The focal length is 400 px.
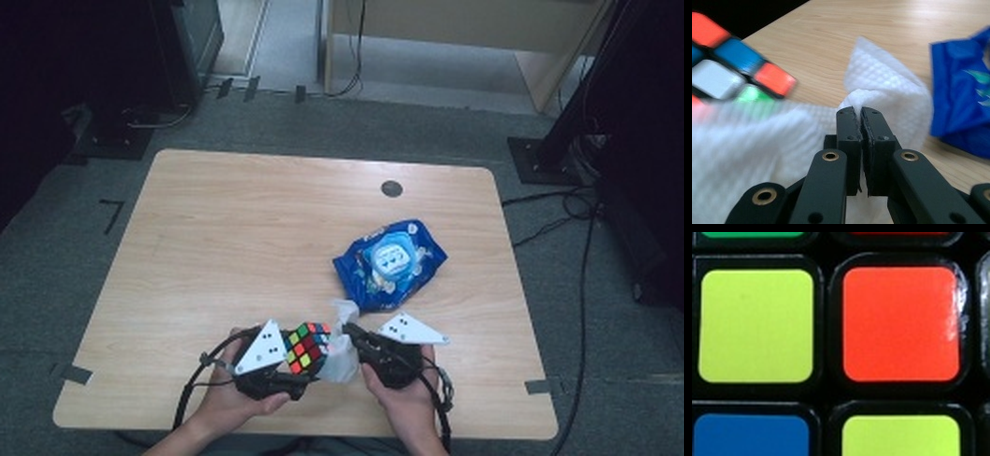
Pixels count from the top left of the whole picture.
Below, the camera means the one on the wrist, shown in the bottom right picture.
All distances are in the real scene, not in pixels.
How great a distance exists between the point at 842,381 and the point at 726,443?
0.89 inches

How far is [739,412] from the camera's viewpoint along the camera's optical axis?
0.07 m

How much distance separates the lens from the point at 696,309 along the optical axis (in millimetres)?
70

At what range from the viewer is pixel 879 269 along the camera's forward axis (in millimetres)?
69

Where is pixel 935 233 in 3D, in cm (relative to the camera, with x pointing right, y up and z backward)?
(1.6, 1.9, -6.9)

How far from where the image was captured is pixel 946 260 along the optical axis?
6.8cm

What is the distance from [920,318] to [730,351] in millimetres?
33

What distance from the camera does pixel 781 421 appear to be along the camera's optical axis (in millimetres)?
68

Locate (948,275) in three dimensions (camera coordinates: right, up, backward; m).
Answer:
(0.018, 0.012, -0.068)

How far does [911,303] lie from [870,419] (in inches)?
0.82

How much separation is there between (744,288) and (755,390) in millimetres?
18

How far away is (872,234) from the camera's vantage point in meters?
0.07

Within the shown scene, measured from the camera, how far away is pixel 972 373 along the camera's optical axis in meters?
0.07

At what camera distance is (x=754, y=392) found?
0.228 feet
